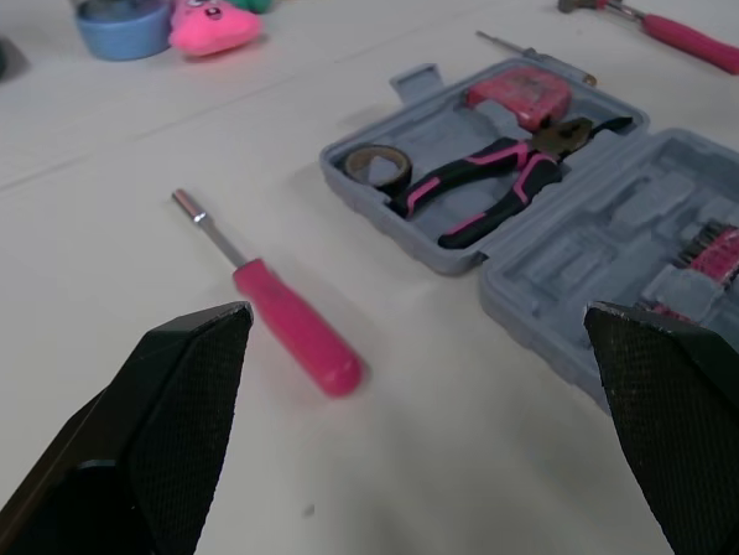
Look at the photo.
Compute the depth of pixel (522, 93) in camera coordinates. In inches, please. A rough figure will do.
approximately 13 inches

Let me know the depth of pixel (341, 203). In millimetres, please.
approximately 300 millimetres

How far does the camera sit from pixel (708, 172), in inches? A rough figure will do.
approximately 12 inches

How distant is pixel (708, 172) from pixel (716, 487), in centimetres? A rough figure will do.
approximately 30 centimetres

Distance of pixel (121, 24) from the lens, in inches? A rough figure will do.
approximately 16 inches

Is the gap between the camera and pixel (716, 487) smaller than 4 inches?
yep

